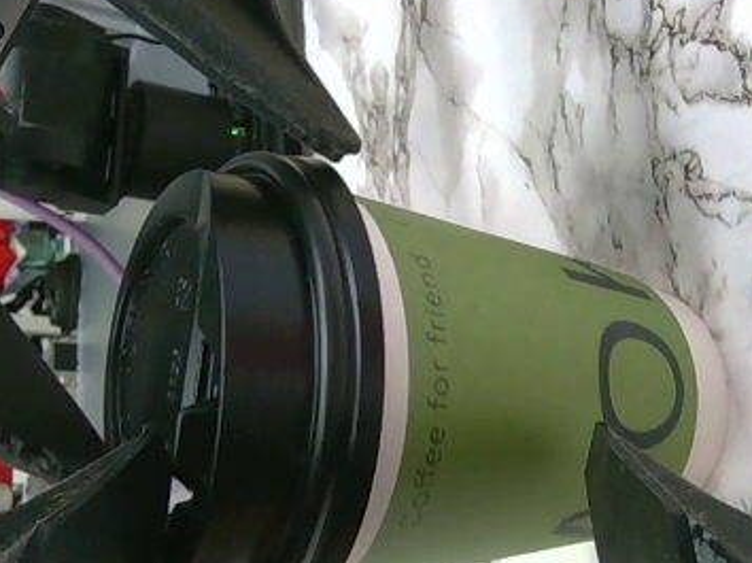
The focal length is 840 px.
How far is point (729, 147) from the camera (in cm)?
19.7
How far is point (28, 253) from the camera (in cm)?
204.6
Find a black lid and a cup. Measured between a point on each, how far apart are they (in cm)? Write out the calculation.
Black lid: pixel (247, 321), depth ≈ 12.0 cm
Cup: pixel (374, 383), depth ≈ 12.4 cm
Difference across the image ≈ 2.0 cm
Depth difference = 12.4 − 12.0 = 0.4 cm
Distance = √(difference across the image² + depth difference²) = √(2.0² + 0.4²) = 2.0 cm
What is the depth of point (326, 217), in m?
0.131
